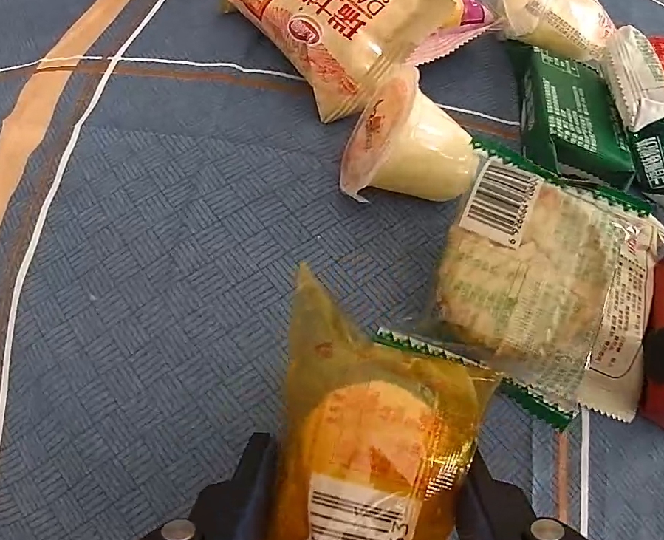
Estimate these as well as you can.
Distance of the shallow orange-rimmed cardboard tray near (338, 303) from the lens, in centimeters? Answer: No shallow orange-rimmed cardboard tray in view.
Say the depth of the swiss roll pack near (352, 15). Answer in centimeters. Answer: ~14.3cm.
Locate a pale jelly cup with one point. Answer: (411, 148)
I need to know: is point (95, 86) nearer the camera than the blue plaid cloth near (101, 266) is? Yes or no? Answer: No.
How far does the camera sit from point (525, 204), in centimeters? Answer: ~12.1cm.
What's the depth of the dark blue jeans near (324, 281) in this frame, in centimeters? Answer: Not in view.
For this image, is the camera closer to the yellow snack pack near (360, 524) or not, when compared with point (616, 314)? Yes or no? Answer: Yes.
